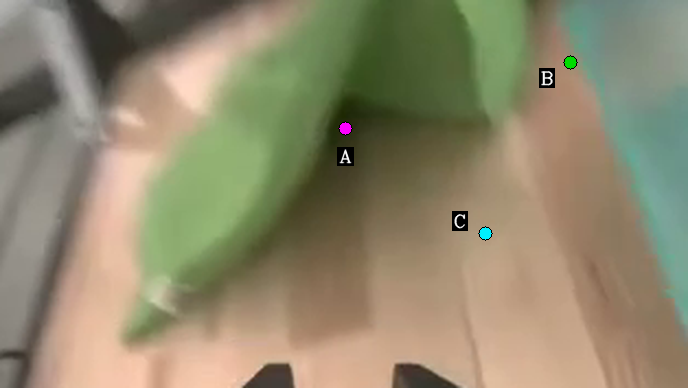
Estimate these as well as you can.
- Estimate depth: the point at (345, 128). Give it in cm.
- Depth: 44.7 cm.
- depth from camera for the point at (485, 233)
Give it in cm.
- Looks like 34.1 cm.
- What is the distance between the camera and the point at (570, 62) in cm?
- That's 39.6 cm.
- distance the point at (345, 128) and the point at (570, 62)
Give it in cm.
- ~13.2 cm
